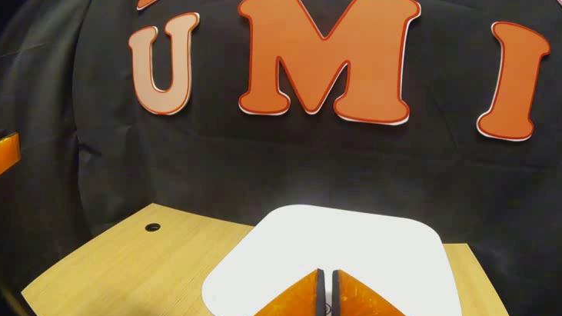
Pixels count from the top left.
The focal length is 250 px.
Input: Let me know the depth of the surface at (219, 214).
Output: 29.4in
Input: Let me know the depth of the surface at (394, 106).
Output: 17.0in
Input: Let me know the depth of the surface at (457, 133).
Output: 15.7in
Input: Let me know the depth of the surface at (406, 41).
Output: 14.6in
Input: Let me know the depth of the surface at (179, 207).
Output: 32.0in
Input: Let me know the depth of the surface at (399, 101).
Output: 16.6in
